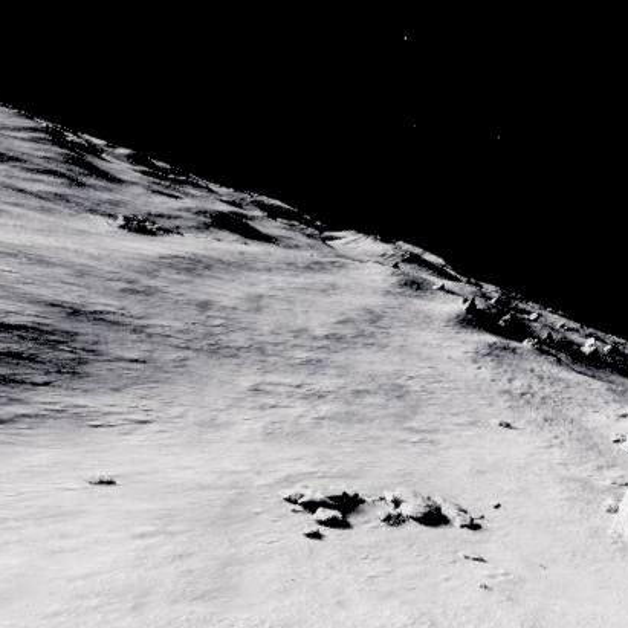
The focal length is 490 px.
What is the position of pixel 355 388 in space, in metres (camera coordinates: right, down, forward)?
(3.87, 6.97, 43.38)

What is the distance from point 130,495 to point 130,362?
18799 millimetres

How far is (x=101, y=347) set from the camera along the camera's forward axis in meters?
35.0

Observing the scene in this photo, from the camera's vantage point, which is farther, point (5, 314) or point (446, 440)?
point (5, 314)

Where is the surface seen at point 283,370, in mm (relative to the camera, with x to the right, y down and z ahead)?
(-2447, 5225, 43218)

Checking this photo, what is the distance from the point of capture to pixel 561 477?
81.3ft

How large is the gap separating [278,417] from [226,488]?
12765 mm

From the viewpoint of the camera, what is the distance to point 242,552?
12703 mm

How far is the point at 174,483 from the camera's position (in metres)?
17.8

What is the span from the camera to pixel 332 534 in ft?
46.9

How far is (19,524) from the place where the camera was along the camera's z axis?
13.5m

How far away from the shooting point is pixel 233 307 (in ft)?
207

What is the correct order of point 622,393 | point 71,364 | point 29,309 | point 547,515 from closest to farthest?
point 547,515
point 71,364
point 29,309
point 622,393

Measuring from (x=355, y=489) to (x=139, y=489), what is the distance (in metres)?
7.75

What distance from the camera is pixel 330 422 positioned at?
3134 centimetres

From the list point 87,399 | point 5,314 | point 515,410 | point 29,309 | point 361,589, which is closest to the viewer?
point 361,589

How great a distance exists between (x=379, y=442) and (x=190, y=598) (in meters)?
18.7

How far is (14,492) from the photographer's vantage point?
1557 cm

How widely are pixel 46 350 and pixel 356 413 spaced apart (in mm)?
19835

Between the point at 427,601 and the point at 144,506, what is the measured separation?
9.27m

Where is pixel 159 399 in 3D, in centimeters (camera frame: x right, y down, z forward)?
(-868, 515, 2925)

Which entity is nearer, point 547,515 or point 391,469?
point 547,515

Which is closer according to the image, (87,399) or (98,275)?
(87,399)
